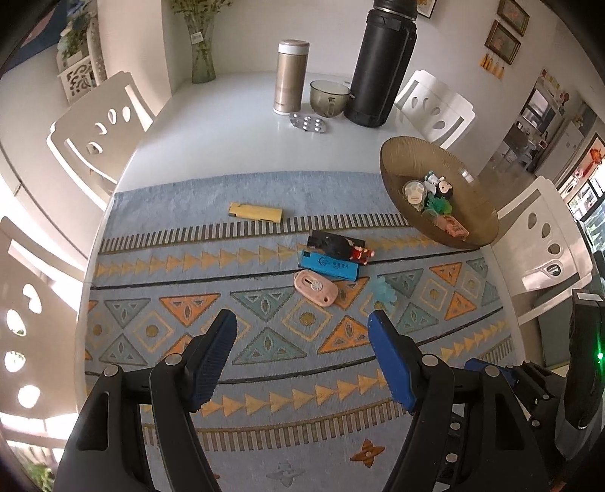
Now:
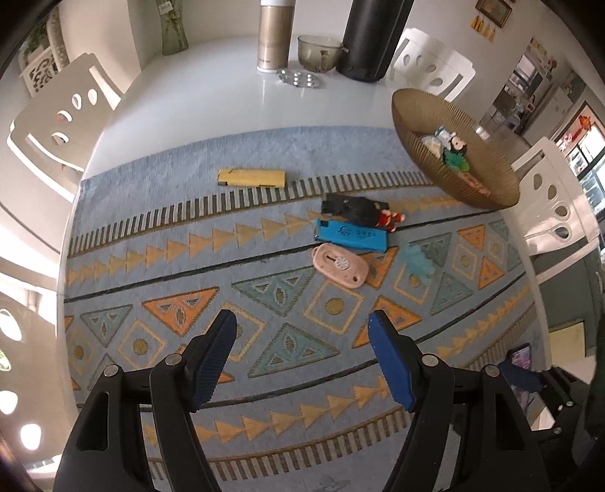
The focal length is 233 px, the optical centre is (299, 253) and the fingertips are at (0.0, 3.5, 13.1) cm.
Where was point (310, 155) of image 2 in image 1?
[306, 196]
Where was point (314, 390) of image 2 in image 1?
[283, 382]
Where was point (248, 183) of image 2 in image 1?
[252, 216]
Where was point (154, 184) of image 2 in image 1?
[178, 207]
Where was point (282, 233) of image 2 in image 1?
[274, 259]
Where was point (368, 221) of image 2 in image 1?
[341, 255]
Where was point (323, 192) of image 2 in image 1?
[311, 229]
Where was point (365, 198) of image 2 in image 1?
[341, 236]
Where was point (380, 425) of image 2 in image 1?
[336, 423]
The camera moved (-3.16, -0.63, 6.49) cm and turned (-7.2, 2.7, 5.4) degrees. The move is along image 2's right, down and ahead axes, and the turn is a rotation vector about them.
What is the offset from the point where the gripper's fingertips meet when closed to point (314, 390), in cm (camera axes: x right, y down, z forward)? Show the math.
In image 1: (283, 382)
Lens distortion: noticeable, but triangulation still works here
Without the rotation = (283, 382) rotated by (7.2, -2.7, -5.4) degrees = (283, 348)
Disparity in y = 348 - 390 = -42 px
Pixels from centre = 348 - 253 = 95 px
Depth = (focal length × move down - pixels from centre × move ahead) / disparity = (233 × (-0.63) - 95 × 6.49) / (-42) = (-146.79 - 616.55) / (-42) = -763.34 / (-42) = 18.2 cm
Right of the camera ≈ 1.3 cm
Down from the camera ≈ 12.2 cm
Offset = (right, down, depth) - fingertips = (1.3, 12.2, 18.2) - (0.0, 3.5, 13.1) = (1.3, 8.7, 5.1) cm
Between the fingers? no
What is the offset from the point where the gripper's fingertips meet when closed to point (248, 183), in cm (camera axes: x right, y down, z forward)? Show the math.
In image 1: (252, 216)
Lens distortion: too large to triangulate
Depth by eye ≈ 25.1 cm
Right of the camera ≈ -5.8 cm
Down from the camera ≈ -7.9 cm
Offset = (right, down, depth) - fingertips = (-5.8, -7.9, 25.1) - (0.0, 3.5, 13.1) = (-5.8, -11.4, 12.0) cm
Between the fingers? no
